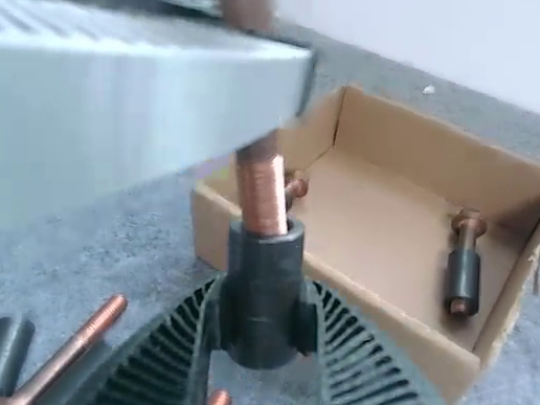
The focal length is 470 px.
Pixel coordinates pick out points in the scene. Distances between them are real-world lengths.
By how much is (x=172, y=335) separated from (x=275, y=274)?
2.5cm

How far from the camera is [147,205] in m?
0.305

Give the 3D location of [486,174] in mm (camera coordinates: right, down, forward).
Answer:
(137, -18, 293)

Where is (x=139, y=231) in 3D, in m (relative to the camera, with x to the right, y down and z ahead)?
(-0.078, 0.018, 0.288)

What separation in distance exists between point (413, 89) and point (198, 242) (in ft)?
0.917

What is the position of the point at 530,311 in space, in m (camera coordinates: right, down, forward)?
(0.145, 0.061, 0.259)

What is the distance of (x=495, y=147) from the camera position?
0.282m

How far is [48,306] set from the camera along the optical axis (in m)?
0.247

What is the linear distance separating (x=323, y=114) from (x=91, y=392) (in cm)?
26.9

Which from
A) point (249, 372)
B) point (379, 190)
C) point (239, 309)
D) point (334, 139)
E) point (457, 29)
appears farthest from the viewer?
point (457, 29)

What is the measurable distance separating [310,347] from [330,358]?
0.067 ft

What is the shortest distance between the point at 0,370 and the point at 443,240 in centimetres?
24.4

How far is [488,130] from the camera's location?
0.394 meters

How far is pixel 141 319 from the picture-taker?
0.244m

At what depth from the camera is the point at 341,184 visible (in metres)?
0.328

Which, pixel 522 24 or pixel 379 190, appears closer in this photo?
pixel 379 190

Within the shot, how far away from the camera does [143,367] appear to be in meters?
0.089

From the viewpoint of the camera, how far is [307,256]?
20.8 cm

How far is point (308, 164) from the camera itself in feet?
1.108

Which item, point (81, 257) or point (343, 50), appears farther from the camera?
point (343, 50)

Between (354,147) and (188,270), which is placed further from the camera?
(354,147)

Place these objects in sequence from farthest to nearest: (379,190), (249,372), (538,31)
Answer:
(538,31)
(379,190)
(249,372)

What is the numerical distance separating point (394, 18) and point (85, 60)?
0.463 m
